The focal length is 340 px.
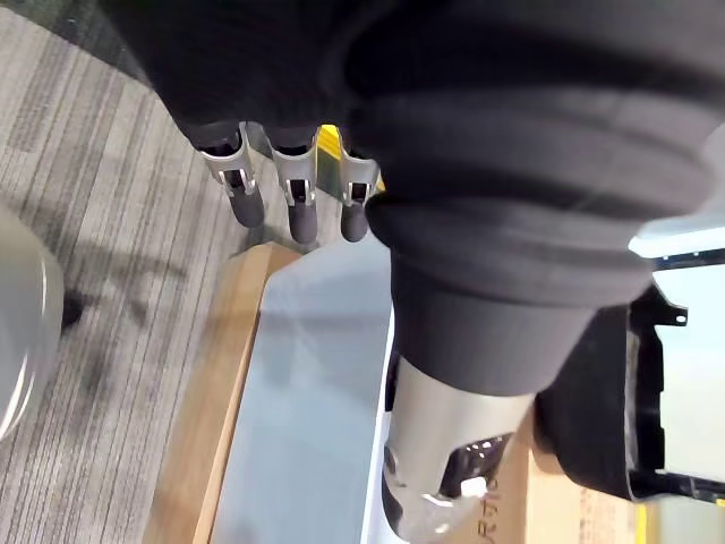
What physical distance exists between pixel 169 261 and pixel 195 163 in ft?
0.612

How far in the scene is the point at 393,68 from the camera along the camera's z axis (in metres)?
0.050

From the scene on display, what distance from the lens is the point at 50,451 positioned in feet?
1.559

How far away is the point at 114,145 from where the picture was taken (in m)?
0.552

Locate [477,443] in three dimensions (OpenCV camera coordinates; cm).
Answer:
(2.2, 3.4, 7.3)

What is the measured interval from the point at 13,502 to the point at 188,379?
253mm

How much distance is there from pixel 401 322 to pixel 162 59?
7.1 cm

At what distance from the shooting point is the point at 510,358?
0.063 m

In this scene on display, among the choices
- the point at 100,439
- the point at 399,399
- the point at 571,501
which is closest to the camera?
the point at 399,399

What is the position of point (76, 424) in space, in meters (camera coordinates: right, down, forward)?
(-0.426, 0.201, 0.496)

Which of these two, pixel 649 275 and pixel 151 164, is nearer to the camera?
pixel 649 275

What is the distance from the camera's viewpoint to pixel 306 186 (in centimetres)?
16.1

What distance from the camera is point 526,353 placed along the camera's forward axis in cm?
6.3

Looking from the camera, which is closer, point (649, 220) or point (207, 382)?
point (649, 220)

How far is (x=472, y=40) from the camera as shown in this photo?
42 mm

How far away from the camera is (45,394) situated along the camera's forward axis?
477 millimetres

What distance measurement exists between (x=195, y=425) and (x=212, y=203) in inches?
15.20

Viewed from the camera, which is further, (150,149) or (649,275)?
(150,149)

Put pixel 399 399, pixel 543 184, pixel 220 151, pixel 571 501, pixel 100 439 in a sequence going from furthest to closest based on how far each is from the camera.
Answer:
pixel 100 439, pixel 571 501, pixel 220 151, pixel 399 399, pixel 543 184

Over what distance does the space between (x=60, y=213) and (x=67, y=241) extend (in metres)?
0.042

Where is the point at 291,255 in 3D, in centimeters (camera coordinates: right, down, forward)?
(-13.7, -5.0, 58.8)

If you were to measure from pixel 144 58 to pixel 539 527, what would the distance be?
28.0 centimetres

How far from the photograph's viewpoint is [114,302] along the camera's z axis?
535 millimetres
